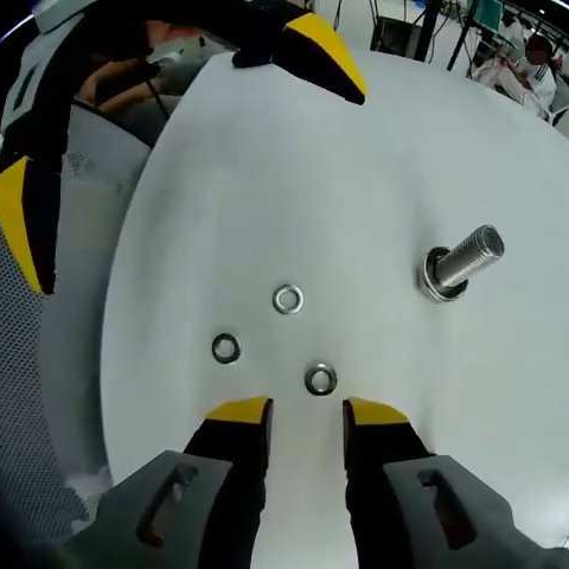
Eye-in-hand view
* **the small washer at pixel (320, 368) aperture needed:** 1.9 cm.
* **lens-to-large bolt distance:** 12.8 cm.
